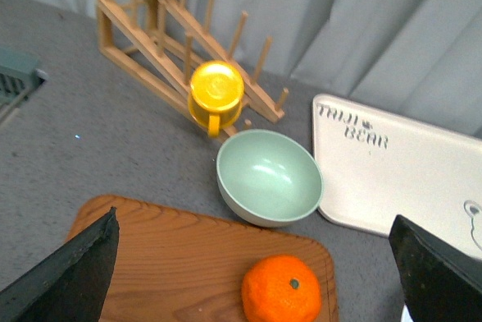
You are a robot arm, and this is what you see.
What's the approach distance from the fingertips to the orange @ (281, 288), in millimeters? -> approximately 117 mm
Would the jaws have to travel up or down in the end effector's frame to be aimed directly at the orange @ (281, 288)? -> down
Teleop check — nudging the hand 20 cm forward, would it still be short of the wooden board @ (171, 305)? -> no
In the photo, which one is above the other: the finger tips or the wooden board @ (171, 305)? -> the finger tips
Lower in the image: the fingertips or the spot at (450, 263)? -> the spot at (450, 263)
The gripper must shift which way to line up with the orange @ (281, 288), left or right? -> right
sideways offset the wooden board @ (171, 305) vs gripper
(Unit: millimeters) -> left: 60 mm
